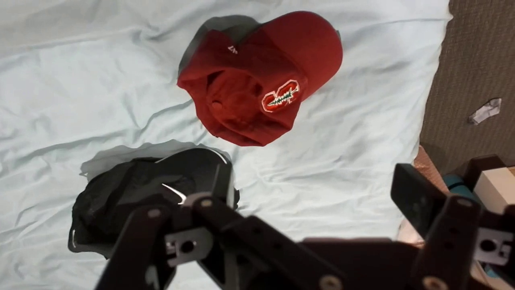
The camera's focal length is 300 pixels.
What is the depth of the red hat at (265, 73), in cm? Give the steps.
True span ≈ 15.0 cm
Opposite edges: (211, 30), (300, 102)
Span in the image = sqrt((300 - 211)^2 + (102 - 30)^2) = 114 px
Distance = focal length * true span / span in the image = 300 * 15.0 / 114 = 39.5 cm
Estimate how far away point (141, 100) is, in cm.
48.1
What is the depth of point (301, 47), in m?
0.386
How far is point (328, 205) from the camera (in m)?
0.710
